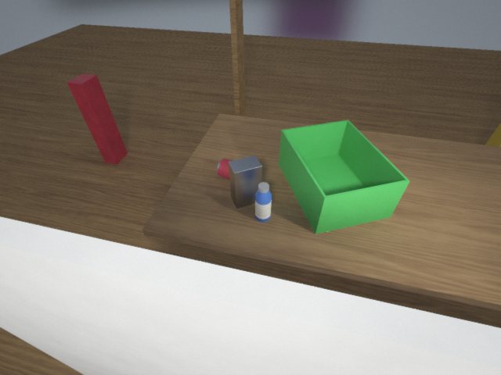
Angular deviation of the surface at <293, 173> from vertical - 0 degrees
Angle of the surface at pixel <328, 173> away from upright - 90 degrees
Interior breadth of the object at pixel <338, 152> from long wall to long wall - 23.3 cm
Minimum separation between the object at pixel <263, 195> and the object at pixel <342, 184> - 10.4 cm
